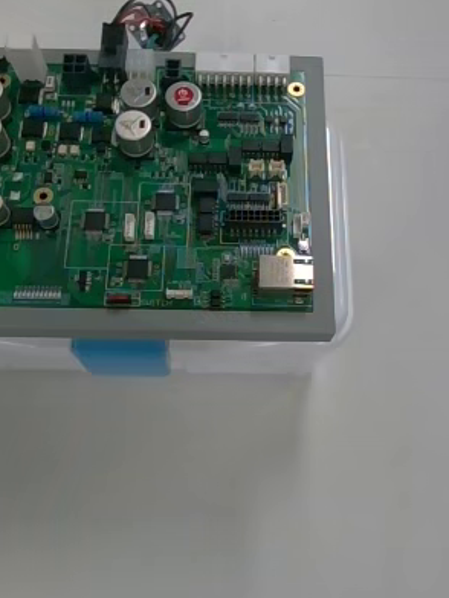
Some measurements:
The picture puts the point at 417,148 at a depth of 48.0 centimetres.
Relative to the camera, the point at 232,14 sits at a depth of 53.5 centimetres.
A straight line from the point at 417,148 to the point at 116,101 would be 26.7 centimetres long.
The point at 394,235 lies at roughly 45.0 centimetres from the camera.
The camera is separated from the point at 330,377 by 41.0 centimetres.
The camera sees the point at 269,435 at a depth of 39.6 centimetres.
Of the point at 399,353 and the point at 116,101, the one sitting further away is the point at 399,353.
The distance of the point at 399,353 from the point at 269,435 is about 10.9 centimetres.
